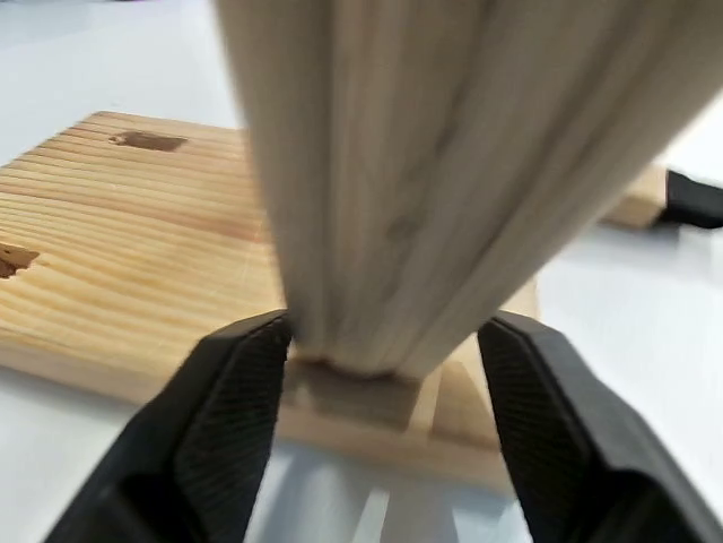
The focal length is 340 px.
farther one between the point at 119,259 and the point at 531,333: the point at 119,259
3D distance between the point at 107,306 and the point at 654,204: 0.231 metres
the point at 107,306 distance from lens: 0.113 metres
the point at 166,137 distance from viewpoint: 0.188 metres
